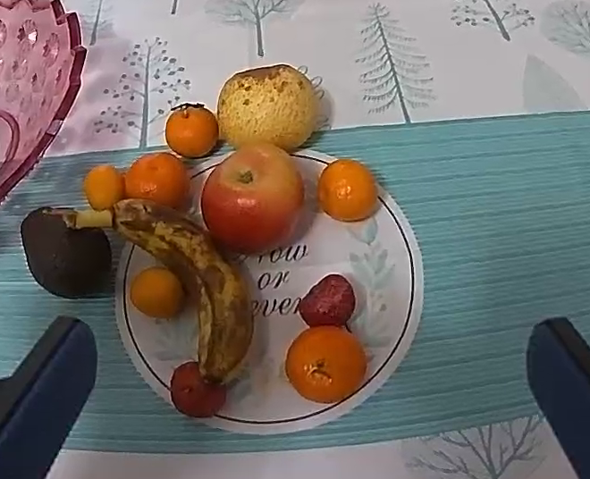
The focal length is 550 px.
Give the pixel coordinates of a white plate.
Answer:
[381,267]

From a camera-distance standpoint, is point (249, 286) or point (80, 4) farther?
point (80, 4)

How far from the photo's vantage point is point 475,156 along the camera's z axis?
392 mm

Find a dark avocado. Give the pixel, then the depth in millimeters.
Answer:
(65, 251), 318 millimeters

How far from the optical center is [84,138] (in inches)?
16.78

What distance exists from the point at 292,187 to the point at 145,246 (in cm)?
10.1

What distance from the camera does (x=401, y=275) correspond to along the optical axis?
0.354 metres

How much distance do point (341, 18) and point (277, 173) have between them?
8.71 inches

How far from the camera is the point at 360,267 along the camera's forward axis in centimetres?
35.9

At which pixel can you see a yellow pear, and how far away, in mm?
(266,106), 359 mm

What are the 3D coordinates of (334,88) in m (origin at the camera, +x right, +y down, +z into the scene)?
(0.032, -0.123, 0.433)

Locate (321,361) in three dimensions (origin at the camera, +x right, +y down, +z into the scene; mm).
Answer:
(14, 67, 293)

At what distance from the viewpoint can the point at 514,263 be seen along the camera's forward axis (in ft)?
1.152

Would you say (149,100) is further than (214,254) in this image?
Yes

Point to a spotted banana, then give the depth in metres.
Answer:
(201, 276), 0.330 metres

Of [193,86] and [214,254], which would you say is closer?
[214,254]

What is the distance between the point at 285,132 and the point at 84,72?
225 mm

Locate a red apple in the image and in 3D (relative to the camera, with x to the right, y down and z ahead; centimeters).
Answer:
(253, 196), at (-2.5, -2.6, 32.6)

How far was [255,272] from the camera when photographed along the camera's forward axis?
1.191ft

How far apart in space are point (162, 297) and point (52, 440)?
0.238 metres

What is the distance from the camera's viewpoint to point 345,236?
0.371 metres

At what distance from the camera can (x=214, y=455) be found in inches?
12.17
